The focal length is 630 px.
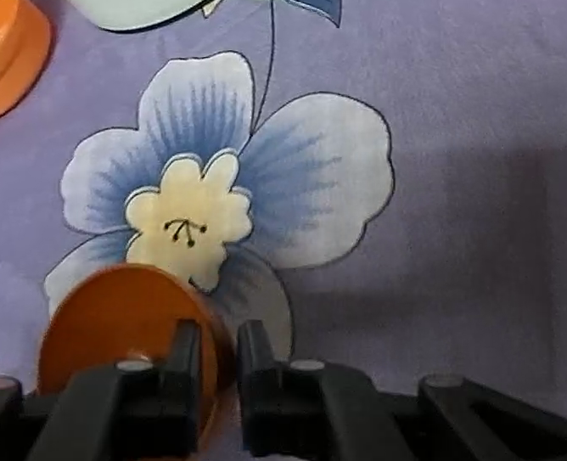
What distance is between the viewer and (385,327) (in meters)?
0.225

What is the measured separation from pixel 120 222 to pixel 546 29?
0.692 feet

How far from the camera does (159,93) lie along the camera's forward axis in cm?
31.3

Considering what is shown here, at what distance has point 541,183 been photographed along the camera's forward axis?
0.714 feet

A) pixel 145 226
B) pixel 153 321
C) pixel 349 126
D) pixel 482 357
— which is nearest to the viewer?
pixel 153 321

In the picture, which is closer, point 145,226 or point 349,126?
point 349,126

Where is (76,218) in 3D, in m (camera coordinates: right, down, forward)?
(-0.104, -0.005, 0.307)

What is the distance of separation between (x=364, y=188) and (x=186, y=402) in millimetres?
163

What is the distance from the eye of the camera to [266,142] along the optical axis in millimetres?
275

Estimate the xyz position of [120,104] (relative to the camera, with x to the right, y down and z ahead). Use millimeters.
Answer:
(-86, -66, 322)

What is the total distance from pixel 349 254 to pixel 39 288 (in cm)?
16.0

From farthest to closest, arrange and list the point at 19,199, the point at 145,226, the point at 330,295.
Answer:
the point at 19,199, the point at 145,226, the point at 330,295

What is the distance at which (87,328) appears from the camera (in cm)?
17.5

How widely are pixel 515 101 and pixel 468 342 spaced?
9.4 cm

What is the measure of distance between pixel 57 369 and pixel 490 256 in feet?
0.489

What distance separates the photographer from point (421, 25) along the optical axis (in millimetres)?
262

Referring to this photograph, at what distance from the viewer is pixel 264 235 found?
0.850 feet

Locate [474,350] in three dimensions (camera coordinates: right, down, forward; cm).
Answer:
(6.6, 4.2, 20.9)

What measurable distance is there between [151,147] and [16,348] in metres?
0.122

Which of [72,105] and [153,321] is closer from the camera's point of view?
[153,321]

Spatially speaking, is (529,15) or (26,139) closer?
(529,15)

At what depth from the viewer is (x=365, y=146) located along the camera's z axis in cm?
25.5

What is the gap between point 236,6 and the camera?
31.4cm
